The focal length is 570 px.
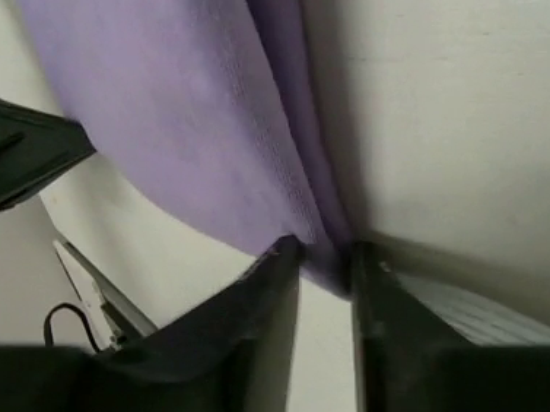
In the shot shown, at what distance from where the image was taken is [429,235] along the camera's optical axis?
0.123 meters

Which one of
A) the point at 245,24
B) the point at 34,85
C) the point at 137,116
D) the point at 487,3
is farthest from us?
the point at 34,85

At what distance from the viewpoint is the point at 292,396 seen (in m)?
0.263

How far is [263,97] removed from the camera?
0.140m

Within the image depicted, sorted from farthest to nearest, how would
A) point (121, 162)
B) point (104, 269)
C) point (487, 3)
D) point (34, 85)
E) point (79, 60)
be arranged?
point (104, 269)
point (34, 85)
point (121, 162)
point (79, 60)
point (487, 3)

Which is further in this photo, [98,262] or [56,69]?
[98,262]

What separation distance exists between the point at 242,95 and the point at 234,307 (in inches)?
2.37

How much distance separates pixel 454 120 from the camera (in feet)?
0.334

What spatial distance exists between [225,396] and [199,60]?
0.106 m

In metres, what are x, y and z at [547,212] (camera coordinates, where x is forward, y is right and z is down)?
(0.093, 0.047, 0.001)

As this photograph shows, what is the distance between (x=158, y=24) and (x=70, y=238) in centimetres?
59.0

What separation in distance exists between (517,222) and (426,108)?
0.090 ft

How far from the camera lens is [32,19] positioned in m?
0.297

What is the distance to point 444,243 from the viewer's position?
12.0cm

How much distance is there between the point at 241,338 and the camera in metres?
0.086

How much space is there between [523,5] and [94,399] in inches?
2.97

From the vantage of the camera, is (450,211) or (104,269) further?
(104,269)

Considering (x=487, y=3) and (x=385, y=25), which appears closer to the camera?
(x=487, y=3)

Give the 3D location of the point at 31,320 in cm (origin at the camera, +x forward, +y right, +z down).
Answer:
(85.5, -34.0, 16.1)

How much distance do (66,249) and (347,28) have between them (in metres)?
0.720

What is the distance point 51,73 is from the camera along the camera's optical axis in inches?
12.64

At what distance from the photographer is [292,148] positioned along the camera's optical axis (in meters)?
0.143

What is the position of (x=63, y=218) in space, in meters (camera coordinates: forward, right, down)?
(0.686, -0.239, 0.014)
